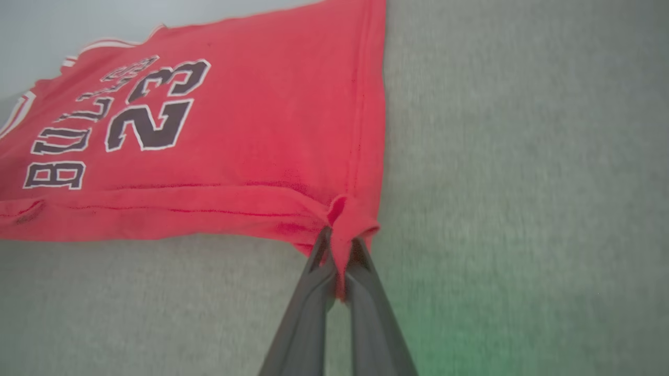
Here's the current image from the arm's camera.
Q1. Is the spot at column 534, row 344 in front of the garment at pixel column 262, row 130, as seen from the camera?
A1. Yep.

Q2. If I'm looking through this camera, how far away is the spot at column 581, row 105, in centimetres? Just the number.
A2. 13.5

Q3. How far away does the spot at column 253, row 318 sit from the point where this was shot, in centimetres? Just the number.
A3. 13.5

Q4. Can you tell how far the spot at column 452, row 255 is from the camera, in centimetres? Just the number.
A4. 12.2

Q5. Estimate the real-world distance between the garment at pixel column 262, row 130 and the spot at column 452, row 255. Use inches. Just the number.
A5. 5.1

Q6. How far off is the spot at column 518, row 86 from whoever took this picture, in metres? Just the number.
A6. 0.147

